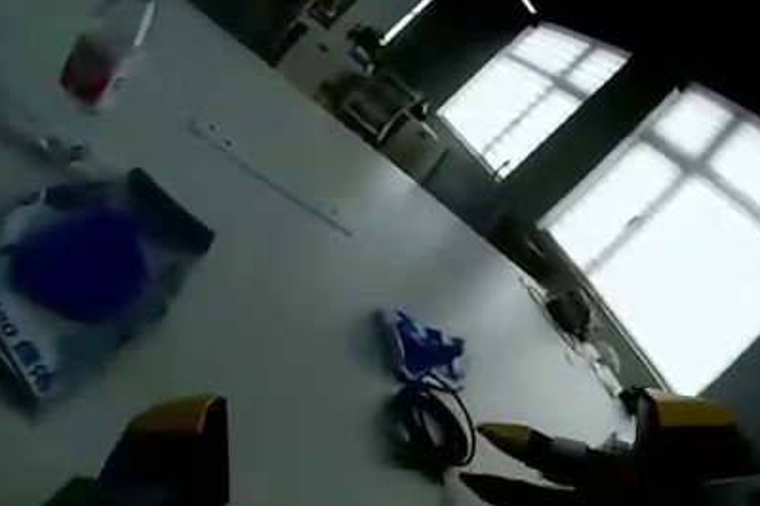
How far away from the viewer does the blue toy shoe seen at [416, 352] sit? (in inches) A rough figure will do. 18in from the camera.
